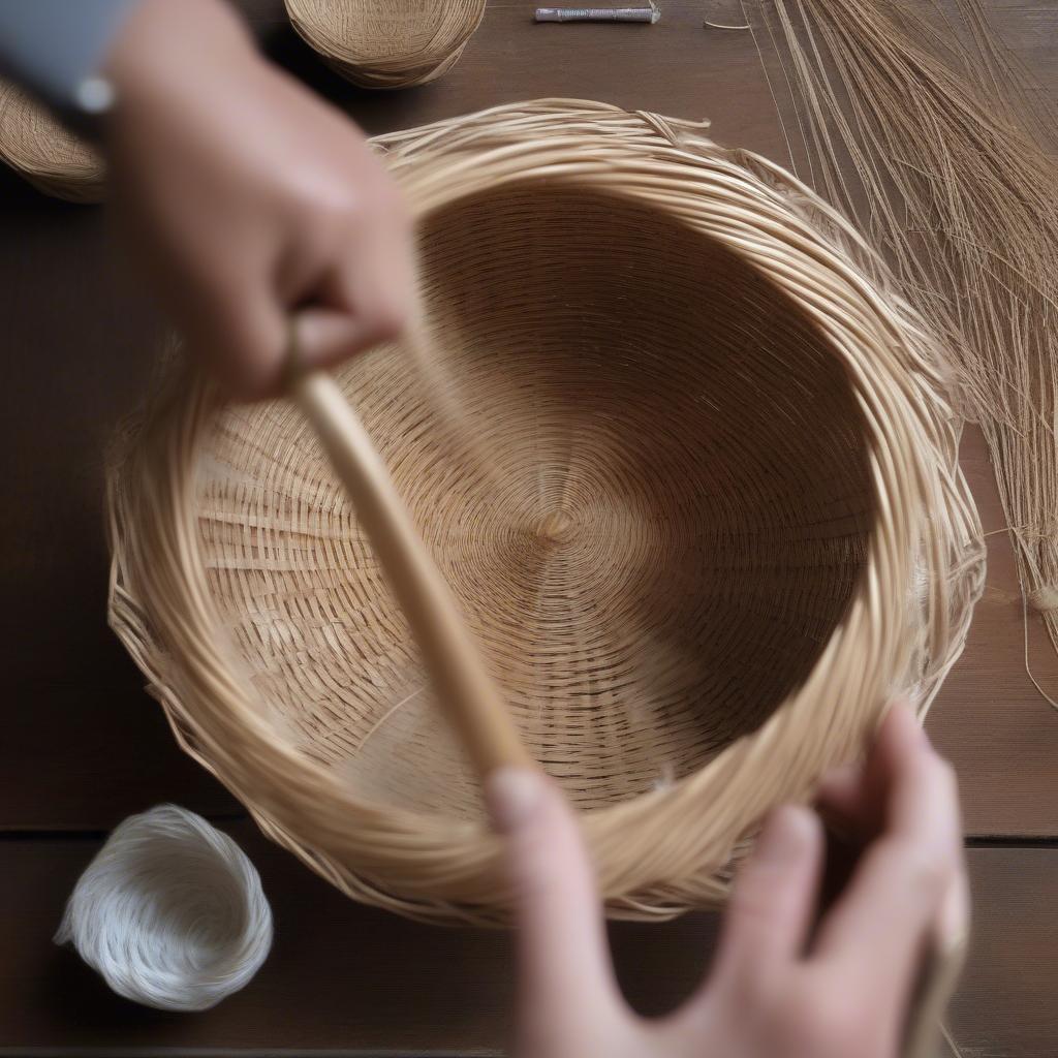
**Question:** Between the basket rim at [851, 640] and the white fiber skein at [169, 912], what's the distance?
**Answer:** It comes to 254 millimetres.

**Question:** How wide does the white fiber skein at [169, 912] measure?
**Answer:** It measures about 67 millimetres.

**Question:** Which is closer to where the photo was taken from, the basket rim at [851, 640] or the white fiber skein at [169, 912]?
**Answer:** The basket rim is nearer the lens.

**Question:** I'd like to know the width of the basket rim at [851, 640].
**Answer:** That'd be about 254 millimetres.

